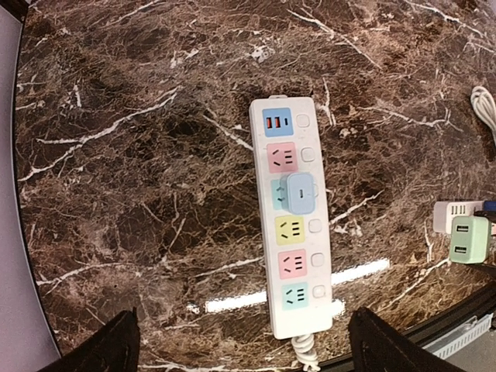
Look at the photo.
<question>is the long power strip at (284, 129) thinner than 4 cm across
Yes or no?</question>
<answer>no</answer>
